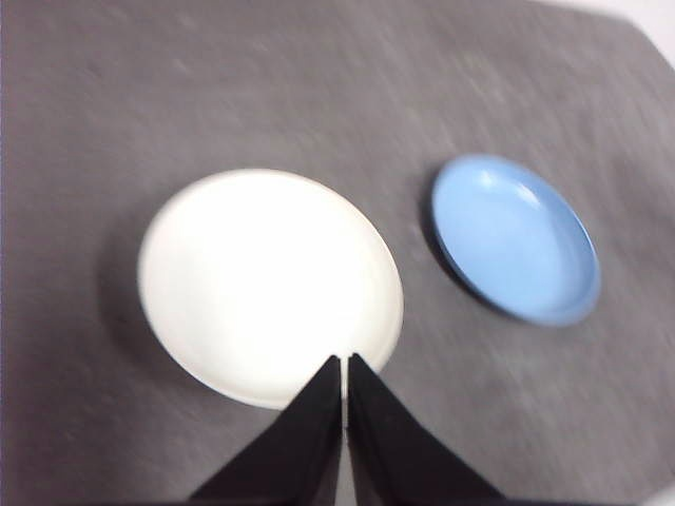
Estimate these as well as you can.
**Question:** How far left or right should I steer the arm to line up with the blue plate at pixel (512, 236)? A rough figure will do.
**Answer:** 179 mm right

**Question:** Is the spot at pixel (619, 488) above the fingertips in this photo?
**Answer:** no

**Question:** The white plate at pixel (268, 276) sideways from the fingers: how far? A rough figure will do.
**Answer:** 64 mm left

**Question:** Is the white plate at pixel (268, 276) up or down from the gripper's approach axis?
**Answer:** down

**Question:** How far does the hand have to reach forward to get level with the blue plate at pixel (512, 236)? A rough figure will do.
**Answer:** 388 mm

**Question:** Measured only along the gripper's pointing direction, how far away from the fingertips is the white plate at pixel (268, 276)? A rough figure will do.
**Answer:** 255 mm

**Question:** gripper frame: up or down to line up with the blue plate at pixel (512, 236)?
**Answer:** down

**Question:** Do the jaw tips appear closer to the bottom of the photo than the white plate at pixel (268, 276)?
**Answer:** yes

